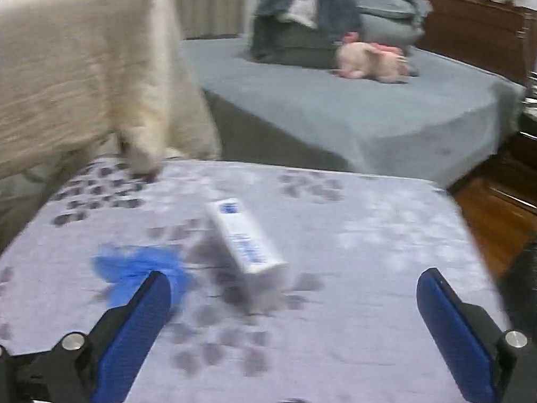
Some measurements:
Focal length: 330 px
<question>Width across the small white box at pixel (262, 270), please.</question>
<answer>approx. 1.4 inches</answer>
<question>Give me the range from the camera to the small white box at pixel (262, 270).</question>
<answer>approx. 9.7 inches</answer>
